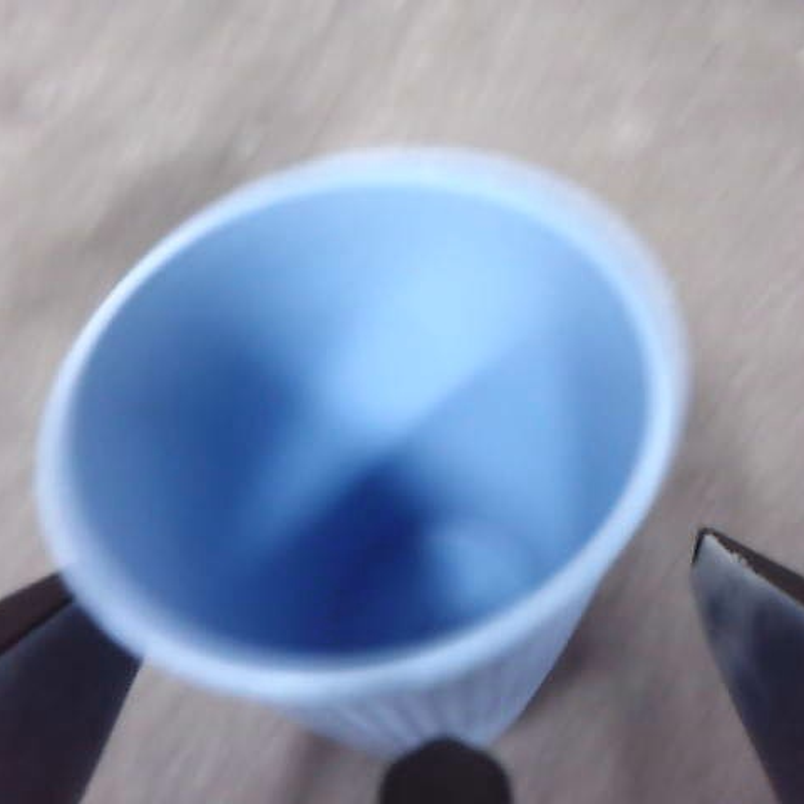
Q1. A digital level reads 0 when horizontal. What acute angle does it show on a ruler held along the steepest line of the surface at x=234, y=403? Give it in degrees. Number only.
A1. 78

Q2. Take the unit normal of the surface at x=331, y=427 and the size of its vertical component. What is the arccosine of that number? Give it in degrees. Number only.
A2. 79

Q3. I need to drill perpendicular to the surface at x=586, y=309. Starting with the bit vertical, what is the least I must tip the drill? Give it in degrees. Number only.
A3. 80

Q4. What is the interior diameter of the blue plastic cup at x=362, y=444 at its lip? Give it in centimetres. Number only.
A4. 7.3

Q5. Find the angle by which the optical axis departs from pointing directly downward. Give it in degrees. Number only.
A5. 35

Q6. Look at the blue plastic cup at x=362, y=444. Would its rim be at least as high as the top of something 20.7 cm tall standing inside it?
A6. No

